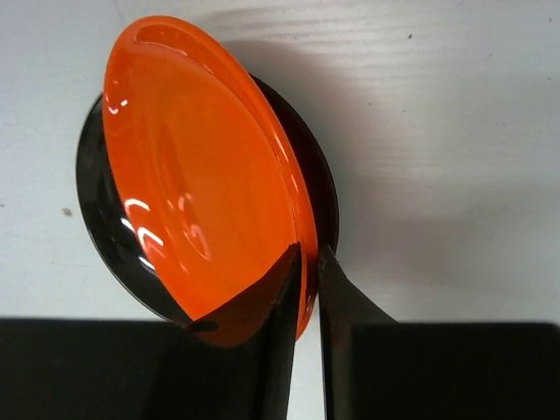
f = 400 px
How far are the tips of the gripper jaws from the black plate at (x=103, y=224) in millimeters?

138

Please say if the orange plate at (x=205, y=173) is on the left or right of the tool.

left

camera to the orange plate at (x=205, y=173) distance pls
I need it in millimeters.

195

